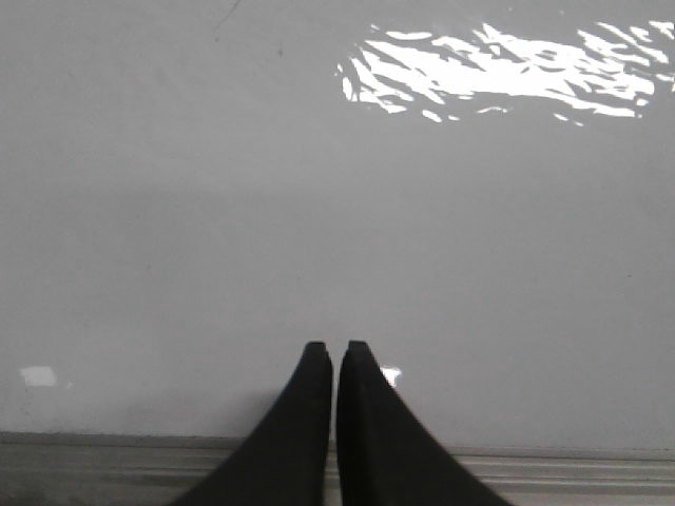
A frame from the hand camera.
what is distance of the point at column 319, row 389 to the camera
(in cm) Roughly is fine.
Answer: 9 centimetres
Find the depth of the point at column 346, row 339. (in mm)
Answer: 150 millimetres
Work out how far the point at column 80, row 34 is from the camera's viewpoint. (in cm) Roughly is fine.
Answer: 16 centimetres
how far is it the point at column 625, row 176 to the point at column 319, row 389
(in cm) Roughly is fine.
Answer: 12 centimetres
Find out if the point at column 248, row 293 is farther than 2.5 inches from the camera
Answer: yep
